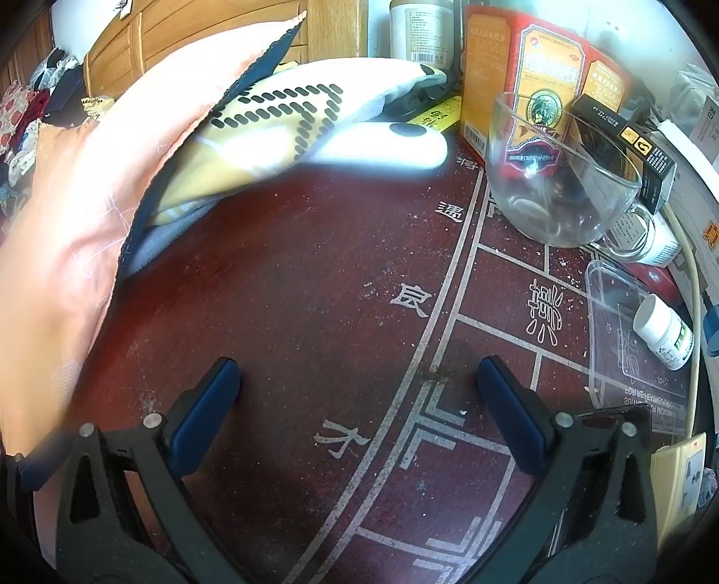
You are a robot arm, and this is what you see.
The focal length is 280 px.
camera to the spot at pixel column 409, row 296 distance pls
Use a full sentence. In camera coordinates, the spot at pixel column 409, row 296 has a depth of 16.0 centimeters.
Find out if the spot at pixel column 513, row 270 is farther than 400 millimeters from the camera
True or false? False.
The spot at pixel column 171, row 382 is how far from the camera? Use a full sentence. Measured from the camera, the spot at pixel column 171, row 382 is 12.8 centimeters away.
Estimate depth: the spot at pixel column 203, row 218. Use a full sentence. The spot at pixel column 203, row 218 is at a depth of 20.0 centimeters.
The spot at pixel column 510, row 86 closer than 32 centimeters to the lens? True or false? True.
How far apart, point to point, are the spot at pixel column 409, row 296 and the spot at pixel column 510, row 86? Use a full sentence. The vector from the spot at pixel column 409, row 296 to the spot at pixel column 510, row 86 has a length of 20.5 centimeters.
